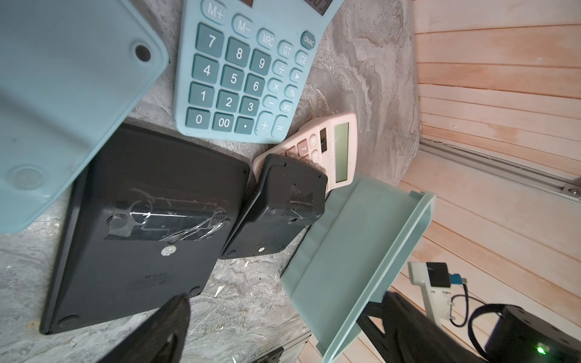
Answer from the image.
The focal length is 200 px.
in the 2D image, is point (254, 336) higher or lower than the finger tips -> In the 2D image, point (254, 336) appears lower than the finger tips.
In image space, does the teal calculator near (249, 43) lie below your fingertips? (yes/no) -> No.
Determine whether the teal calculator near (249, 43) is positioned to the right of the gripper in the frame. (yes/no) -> no
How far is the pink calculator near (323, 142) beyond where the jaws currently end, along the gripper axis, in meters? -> Around 0.191 m to go.
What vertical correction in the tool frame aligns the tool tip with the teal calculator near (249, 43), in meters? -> It's 0.108 m up in the gripper's frame.
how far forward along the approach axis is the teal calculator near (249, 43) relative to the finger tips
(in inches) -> Close to 4.7 in.
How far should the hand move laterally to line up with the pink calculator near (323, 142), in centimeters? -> About 4.9 cm to the right.
